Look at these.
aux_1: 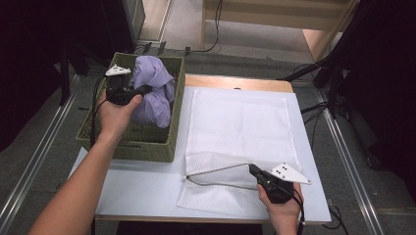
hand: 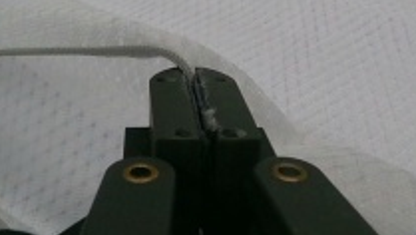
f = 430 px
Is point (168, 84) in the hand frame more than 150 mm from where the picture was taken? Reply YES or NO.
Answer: NO.
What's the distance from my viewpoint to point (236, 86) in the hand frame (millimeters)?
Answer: The camera is separated from point (236, 86) in the hand frame by 106 mm.
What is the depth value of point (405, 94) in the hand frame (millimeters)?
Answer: The depth of point (405, 94) in the hand frame is 199 mm.
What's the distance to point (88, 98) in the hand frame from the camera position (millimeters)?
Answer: The distance from the camera to point (88, 98) in the hand frame comes out to 172 mm.
